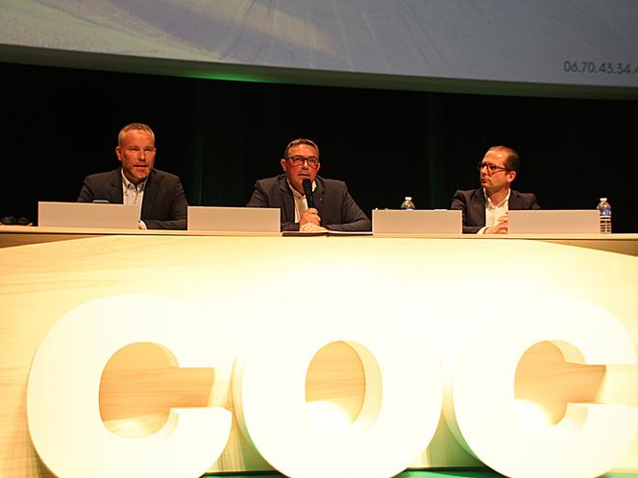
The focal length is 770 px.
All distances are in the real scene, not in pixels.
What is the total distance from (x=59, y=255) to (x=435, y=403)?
1.27 metres

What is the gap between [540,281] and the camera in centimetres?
270

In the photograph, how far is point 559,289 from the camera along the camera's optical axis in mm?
2705

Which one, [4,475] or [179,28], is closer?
[4,475]

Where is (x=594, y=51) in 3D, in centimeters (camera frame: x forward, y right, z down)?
(435, 156, -106)

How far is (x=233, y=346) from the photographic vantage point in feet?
8.19

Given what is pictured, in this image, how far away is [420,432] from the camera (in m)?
2.40

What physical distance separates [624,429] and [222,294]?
1380 millimetres

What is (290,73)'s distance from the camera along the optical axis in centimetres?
416

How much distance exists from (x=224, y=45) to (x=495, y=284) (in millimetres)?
2079

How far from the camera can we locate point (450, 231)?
2.77m

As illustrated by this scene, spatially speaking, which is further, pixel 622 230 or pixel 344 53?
pixel 622 230

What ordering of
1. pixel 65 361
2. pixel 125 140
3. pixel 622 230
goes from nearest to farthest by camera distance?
pixel 65 361, pixel 125 140, pixel 622 230

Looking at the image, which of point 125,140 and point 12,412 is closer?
point 12,412

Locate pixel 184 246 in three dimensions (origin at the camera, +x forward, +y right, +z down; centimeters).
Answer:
(250, -44, 2)

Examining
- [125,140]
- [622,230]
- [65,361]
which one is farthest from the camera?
[622,230]

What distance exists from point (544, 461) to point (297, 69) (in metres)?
2.49

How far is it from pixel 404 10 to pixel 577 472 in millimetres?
2680

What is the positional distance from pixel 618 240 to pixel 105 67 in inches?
103

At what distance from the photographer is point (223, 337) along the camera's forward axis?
8.13 ft

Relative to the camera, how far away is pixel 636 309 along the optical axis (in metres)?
2.73

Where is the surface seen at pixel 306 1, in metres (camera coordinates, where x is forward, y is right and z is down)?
(4.13, -0.06, -1.28)

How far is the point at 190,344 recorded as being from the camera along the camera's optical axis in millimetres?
2306
